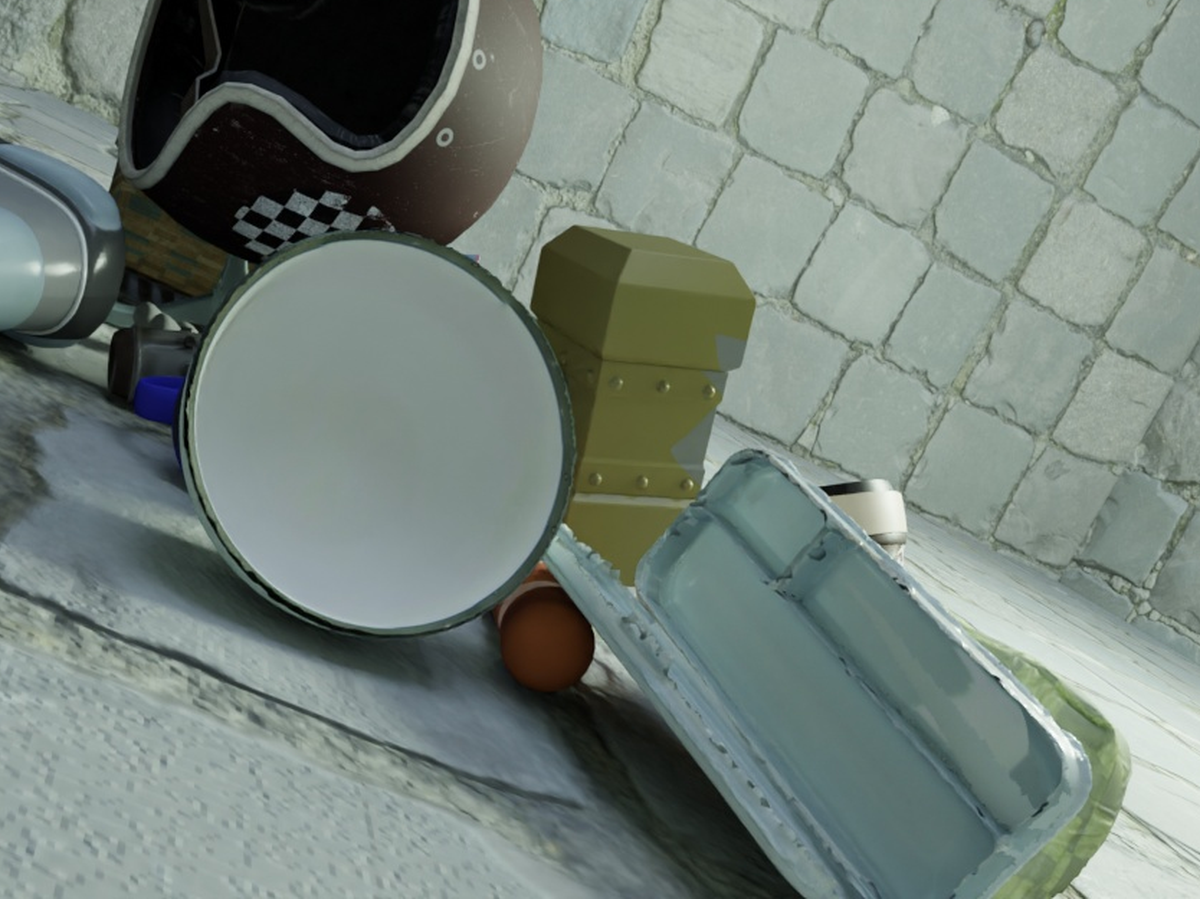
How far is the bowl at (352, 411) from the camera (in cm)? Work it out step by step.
Edge pixels: (375, 231), (375, 636)
Actual span ≈ 15.8 cm
Apparent span = 636 − 231 = 405 px
Focal length ≈ 1320 px
Depth = focal length × actual span / apparent span = 1320 × 15.8 / 405 = 51.5 cm
